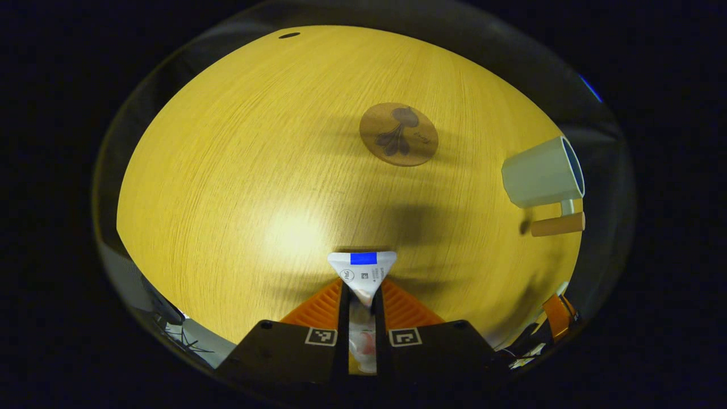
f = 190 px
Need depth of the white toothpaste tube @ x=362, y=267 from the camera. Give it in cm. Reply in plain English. The estimated depth of the white toothpaste tube @ x=362, y=267 from the camera is 12.5cm.
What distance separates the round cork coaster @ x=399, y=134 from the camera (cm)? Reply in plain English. The round cork coaster @ x=399, y=134 is at a depth of 16.3cm.
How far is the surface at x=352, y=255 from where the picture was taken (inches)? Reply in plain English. The surface at x=352, y=255 sits 5.0in from the camera.
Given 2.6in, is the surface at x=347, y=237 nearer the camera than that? Nope.
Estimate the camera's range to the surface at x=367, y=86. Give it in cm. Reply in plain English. Relative to the camera, the surface at x=367, y=86 sits at a depth of 16.9cm.
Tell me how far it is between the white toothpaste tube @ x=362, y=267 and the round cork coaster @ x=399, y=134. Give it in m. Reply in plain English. From the white toothpaste tube @ x=362, y=267 to the round cork coaster @ x=399, y=134 it is 0.142m.
